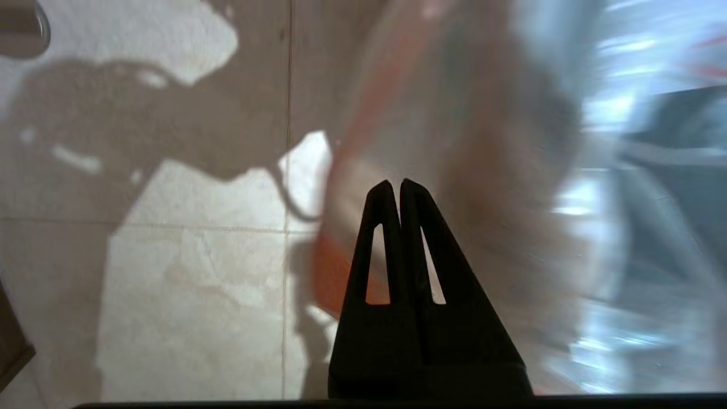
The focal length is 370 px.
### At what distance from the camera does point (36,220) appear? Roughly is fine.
379 mm

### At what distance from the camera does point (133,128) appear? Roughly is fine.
347 mm

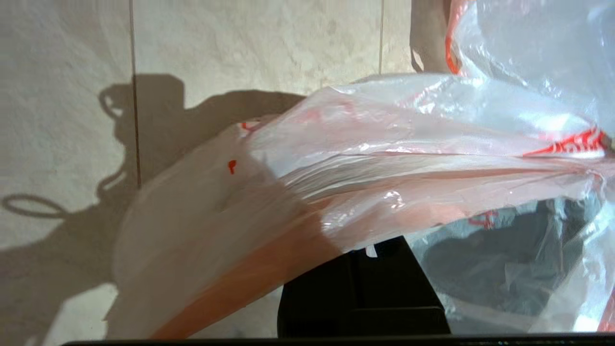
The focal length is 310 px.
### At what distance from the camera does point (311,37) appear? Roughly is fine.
398 mm

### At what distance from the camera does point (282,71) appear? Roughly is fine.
394 mm

